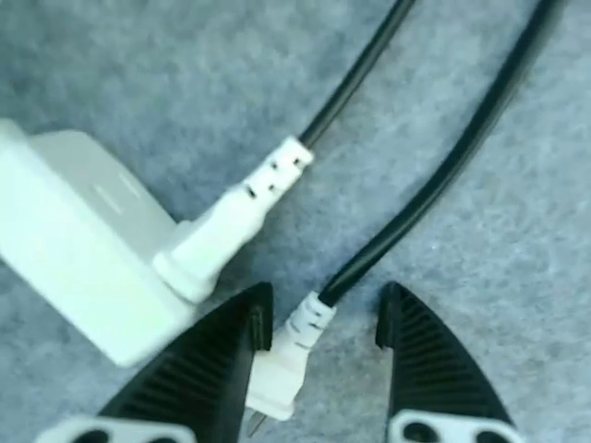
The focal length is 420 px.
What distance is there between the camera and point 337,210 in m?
0.094

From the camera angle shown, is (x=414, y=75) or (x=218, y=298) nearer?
(x=414, y=75)

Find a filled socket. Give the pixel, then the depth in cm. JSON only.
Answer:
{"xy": [84, 250], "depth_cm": 7.8}

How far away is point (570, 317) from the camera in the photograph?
0.110 metres

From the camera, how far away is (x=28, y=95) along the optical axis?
8.1 centimetres

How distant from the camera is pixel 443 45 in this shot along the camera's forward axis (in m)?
0.079

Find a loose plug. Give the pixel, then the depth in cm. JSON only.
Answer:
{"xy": [278, 382], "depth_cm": 11.3}

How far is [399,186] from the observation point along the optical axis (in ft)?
0.300

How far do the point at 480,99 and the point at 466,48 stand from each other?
0.41 inches

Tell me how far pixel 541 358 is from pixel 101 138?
0.124 metres

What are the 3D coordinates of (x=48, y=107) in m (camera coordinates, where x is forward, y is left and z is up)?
(0.082, 0.050, 0.023)

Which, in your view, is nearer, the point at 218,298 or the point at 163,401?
the point at 163,401

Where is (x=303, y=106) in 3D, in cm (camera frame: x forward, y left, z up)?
(8.3, 0.0, 2.3)

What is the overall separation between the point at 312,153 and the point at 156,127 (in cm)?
3.2

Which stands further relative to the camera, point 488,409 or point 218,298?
point 218,298

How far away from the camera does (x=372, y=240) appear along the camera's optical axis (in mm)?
97

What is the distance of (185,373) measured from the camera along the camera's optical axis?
8.7 centimetres

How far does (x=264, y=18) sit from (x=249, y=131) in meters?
0.021

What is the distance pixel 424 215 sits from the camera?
92 millimetres
